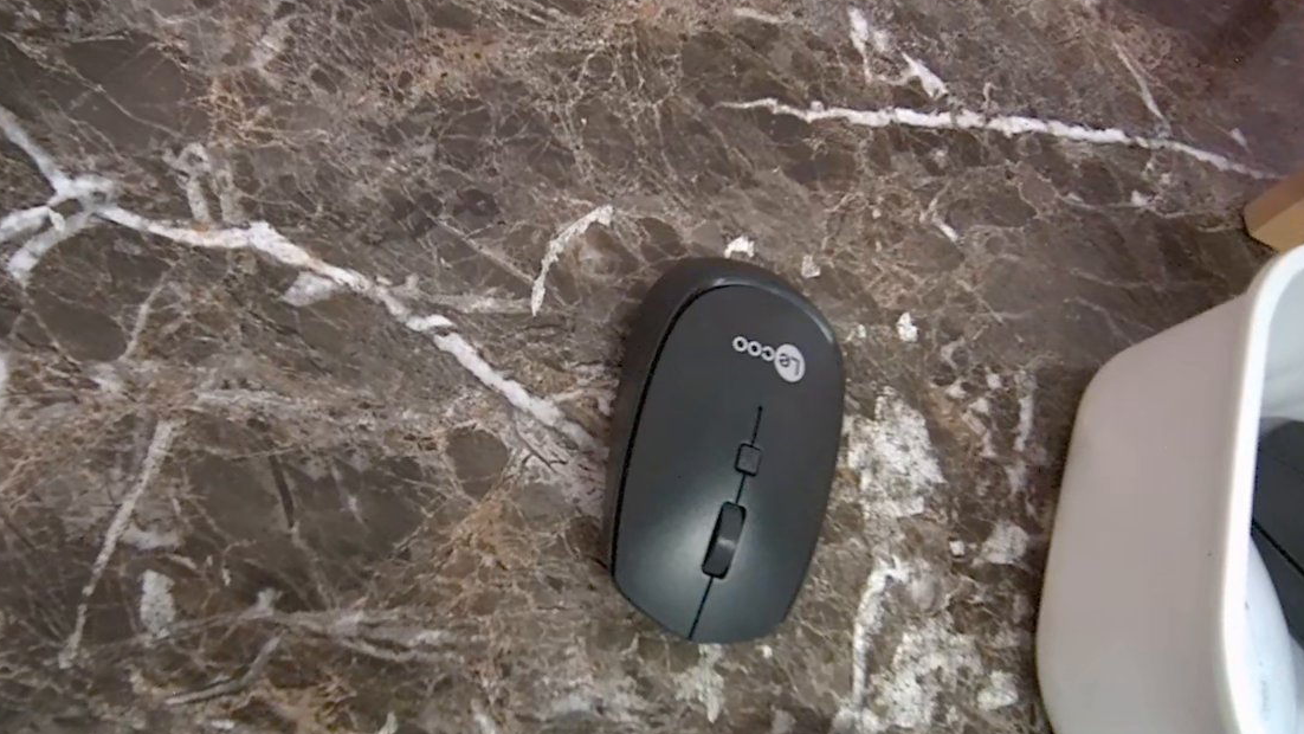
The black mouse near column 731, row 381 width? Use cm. 5.8 cm.
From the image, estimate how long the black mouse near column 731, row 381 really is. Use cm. 9.1 cm.
